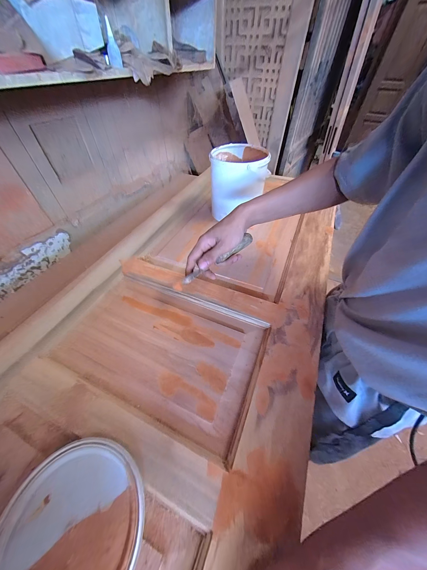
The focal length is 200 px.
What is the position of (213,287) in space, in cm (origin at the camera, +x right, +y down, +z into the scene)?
(0.0, 0.6, 48.6)

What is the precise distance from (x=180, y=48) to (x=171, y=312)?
1.301 metres

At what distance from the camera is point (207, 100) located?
1234mm

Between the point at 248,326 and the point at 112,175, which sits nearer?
the point at 248,326

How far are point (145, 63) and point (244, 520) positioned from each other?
1.162m

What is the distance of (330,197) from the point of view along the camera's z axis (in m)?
0.359

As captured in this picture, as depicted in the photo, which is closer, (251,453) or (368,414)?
(251,453)

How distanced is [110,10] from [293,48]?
96.6cm

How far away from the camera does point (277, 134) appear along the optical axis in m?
1.300

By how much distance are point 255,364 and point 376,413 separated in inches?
8.17

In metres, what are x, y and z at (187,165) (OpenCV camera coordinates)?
(-0.193, -0.876, 1.442)

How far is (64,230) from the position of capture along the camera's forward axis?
815 mm

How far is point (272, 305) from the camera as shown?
1.470 feet

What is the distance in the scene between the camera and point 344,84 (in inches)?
56.79

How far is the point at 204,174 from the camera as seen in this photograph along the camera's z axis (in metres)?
0.958

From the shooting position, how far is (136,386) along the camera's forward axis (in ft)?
1.161

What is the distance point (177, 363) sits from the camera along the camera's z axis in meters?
0.377

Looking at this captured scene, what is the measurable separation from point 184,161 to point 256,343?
1.441m

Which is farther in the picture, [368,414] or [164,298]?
[164,298]

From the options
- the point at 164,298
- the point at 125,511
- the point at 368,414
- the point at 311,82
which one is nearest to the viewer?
the point at 125,511

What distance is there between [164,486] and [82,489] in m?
0.113

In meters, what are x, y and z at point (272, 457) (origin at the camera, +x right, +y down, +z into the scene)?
(0.085, 0.246, 0.280)

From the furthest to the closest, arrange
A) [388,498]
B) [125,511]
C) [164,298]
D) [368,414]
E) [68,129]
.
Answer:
[68,129], [164,298], [368,414], [125,511], [388,498]
